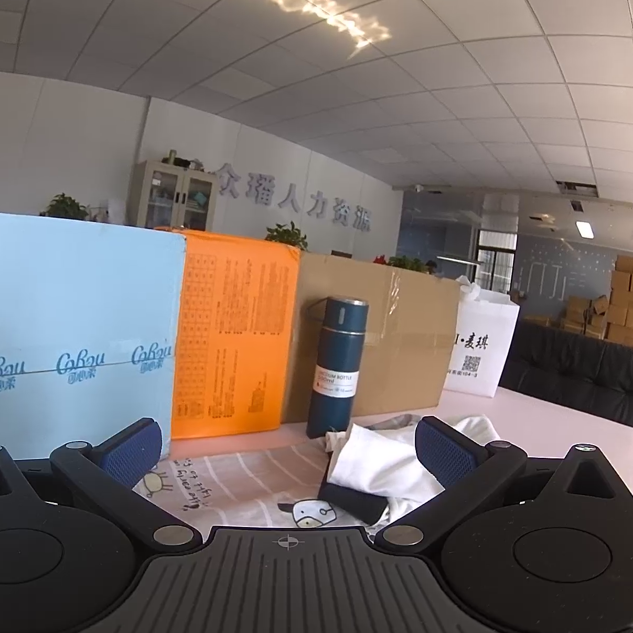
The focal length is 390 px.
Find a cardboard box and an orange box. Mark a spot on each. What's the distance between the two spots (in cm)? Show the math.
Cardboard box: pixel (411, 325), depth ≈ 73.9 cm
Orange box: pixel (239, 283), depth ≈ 53.7 cm
Difference in the image plane ≈ 31.2 cm
Depth difference = 73.9 - 53.7 = 20.2 cm
Straight-line distance = sqrt(difference in the image plane^2 + depth difference^2) = sqrt(31.2^2 + 20.2^2) = 37.2 cm
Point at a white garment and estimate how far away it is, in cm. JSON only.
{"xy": [376, 463], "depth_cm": 43.3}
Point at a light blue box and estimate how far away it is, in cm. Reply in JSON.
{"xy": [50, 321], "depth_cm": 31.4}
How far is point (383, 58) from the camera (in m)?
2.400
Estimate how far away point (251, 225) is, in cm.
474.1
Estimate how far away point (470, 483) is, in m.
0.078
